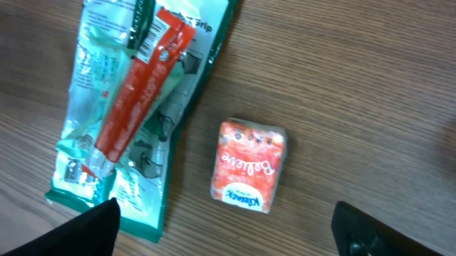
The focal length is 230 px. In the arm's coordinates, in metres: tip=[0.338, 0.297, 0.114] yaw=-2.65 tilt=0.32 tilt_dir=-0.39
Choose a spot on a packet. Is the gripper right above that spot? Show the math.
Packet: at (252, 141)
Going straight down, the gripper lands at: (250, 149)
Gap right in the picture ≈ 0.002 m
Gap up in the picture ≈ 0.006 m
Picture right, in the arm's axes = (cos(yaw), sin(yaw)) = (cos(-2.65), sin(-2.65)) = (-0.882, -0.472)
Picture up, in the arm's axes = (-sin(yaw), cos(yaw)) = (0.472, -0.882)
Move = gap right × picture right + gap up × picture up = 0.002 × (-0.882, -0.472) + 0.006 × (0.472, -0.882) = (0.001, -0.006) m
New position = tip + move = (0.338, 0.297) + (0.001, -0.006) = (0.339, 0.291) m
Length of the move = √(0.001² + (-0.006)²) = 0.006 m
Lined up (within 0.02 m)? 0.006 < 0.02, so yes
